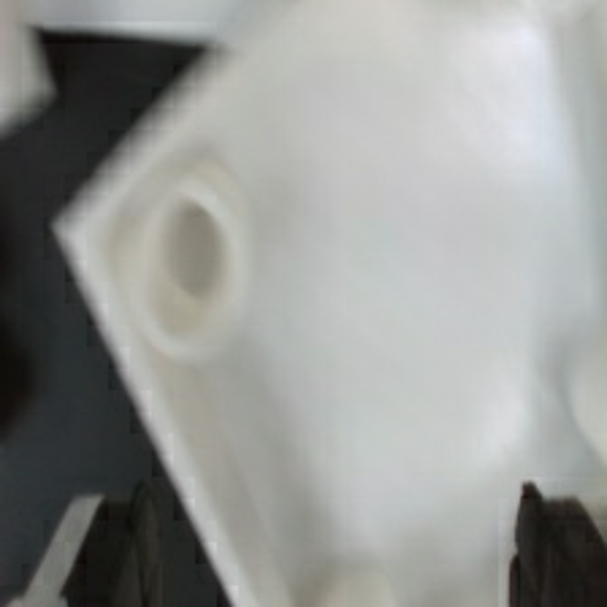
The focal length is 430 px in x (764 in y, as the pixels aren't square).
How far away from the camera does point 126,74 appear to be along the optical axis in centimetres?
14.2

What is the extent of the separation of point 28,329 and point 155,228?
0.200 feet

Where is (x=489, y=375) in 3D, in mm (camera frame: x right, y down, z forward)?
(71, 17, 169)

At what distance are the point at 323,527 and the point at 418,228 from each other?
78 mm

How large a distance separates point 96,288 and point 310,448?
0.084 meters

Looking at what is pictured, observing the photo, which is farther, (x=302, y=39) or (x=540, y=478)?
(x=540, y=478)

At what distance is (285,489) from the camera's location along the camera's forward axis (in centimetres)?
17.3

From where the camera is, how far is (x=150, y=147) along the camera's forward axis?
0.134 meters

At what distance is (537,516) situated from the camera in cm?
7.4

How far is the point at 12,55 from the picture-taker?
12.5 centimetres

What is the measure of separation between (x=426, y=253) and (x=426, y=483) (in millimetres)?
55

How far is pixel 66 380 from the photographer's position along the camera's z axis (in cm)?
16.0

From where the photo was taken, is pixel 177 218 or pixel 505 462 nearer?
pixel 177 218

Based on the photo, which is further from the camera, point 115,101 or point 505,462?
point 505,462

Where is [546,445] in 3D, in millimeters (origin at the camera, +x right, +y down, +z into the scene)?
(97, 34, 175)

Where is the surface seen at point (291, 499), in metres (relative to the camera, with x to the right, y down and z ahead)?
(-0.007, 0.046, 0.174)

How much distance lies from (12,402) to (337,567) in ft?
0.430

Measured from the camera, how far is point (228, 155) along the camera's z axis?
149 mm

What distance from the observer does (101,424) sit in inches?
6.44

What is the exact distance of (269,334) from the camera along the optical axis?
0.161 m

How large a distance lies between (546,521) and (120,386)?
5.59 inches
